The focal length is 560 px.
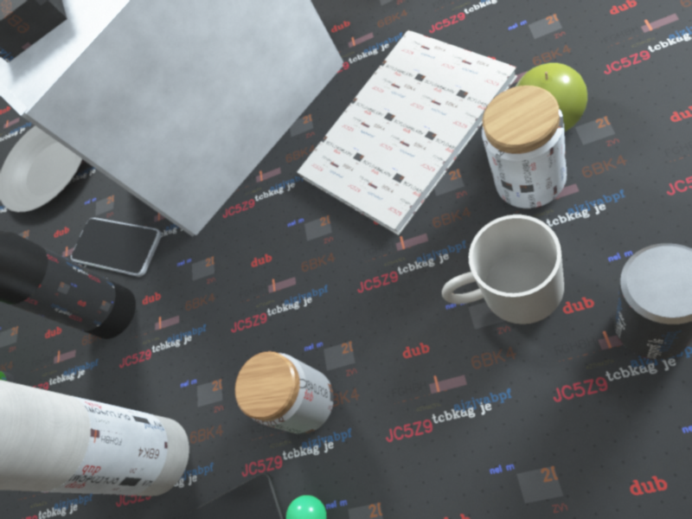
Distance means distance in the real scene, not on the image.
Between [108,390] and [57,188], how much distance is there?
0.387 metres

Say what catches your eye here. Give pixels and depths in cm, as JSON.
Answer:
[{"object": "jar", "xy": [284, 393], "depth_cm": 53.7}, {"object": "plate", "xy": [35, 171], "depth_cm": 97.5}, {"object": "mug", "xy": [514, 269], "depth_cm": 59.9}, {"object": "can", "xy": [656, 302], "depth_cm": 42.6}]

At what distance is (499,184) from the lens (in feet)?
1.983

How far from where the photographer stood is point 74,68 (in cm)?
55.8

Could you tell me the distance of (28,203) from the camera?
93.1 centimetres

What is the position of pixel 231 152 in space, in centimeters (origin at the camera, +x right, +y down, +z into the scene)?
(-15.3, -14.3, 75.3)

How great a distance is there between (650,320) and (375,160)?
1.241ft

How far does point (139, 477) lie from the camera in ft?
1.950

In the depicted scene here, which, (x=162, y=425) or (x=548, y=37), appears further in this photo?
(x=548, y=37)

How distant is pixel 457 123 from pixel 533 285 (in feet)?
0.729

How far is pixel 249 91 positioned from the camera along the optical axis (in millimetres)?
720

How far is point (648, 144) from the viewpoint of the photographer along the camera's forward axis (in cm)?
60.2

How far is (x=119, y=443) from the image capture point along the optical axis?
56.2cm

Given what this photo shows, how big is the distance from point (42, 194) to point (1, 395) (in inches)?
22.39

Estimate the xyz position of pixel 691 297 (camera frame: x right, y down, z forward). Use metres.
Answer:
(0.257, 0.028, 0.419)

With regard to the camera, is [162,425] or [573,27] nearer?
[162,425]

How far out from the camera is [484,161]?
26.25 inches

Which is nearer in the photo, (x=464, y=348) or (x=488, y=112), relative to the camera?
(x=488, y=112)
